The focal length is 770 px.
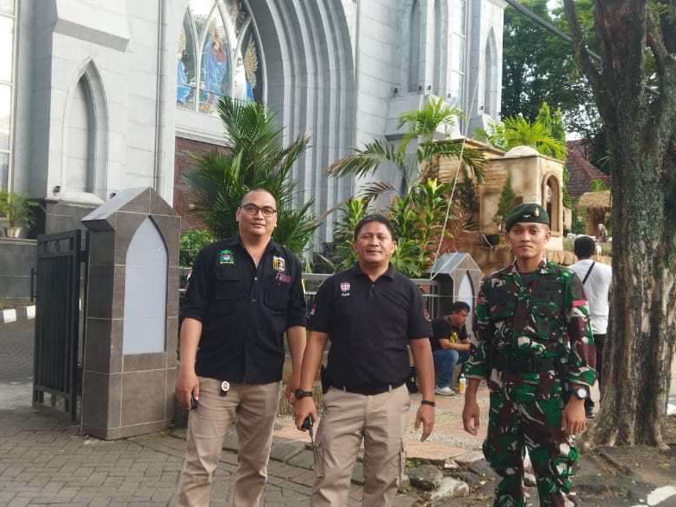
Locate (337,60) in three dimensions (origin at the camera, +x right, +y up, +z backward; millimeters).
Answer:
(-7, 5351, -21329)

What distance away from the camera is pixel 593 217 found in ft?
69.1

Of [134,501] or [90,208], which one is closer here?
[134,501]

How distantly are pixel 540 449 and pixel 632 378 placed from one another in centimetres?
323

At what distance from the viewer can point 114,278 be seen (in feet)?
19.4

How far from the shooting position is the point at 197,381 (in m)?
3.72

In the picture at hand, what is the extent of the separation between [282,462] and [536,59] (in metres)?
32.2

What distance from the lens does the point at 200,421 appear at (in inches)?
147

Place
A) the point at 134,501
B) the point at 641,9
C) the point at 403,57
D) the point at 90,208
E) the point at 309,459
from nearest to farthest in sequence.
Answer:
the point at 134,501 < the point at 309,459 < the point at 641,9 < the point at 90,208 < the point at 403,57

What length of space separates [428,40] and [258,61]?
15.9ft

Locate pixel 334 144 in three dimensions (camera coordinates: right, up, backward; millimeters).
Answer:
(-79, 3033, -21364)

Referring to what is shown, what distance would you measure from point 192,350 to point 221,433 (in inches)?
17.3

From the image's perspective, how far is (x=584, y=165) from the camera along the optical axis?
37085mm

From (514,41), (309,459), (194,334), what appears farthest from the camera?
(514,41)

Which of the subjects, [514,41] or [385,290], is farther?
[514,41]

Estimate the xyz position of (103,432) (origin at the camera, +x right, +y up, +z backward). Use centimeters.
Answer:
(-177, -135, -588)

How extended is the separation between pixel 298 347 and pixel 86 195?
41.1ft

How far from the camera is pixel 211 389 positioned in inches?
147

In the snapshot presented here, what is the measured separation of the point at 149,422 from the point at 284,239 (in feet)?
10.3

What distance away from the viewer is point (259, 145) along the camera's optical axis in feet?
29.2

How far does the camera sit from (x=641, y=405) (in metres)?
6.47

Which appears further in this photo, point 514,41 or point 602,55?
point 514,41

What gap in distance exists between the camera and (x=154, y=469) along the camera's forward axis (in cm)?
518
